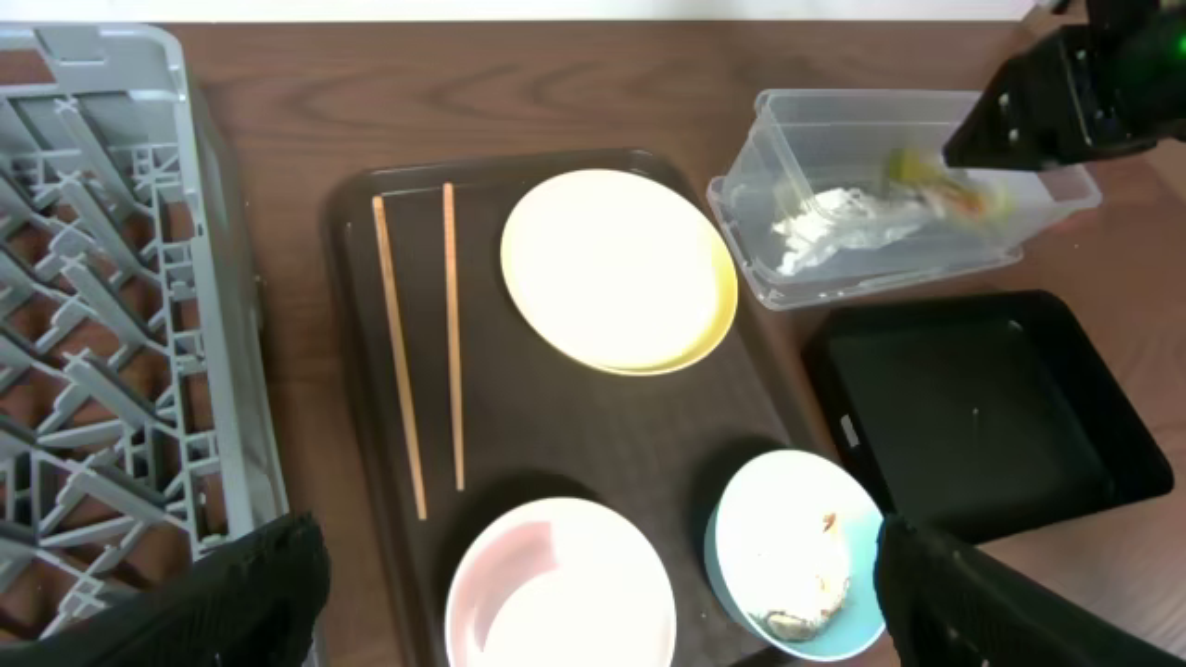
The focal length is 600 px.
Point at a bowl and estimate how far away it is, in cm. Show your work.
Position in the image: (562, 601)
Opposite edges: (453, 582), (668, 582)
Size in pixels = 668 - 453 = 215 px
Actual size ≈ 11.4 cm
Depth = focal length × actual size / size in pixels = 600 × 11.4 / 215 = 31.8 cm
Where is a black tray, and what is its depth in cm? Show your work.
Position in the image: (636, 443)
Opposite edges: (357, 440), (770, 397)
Size in pixels = √((770 - 357)² + (440 - 397)²) = 415 px
Actual size ≈ 29.1 cm
Depth = focal length × actual size / size in pixels = 600 × 29.1 / 415 = 42.1 cm
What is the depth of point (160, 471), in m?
0.323
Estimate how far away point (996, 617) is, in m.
0.065
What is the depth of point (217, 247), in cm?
31.8
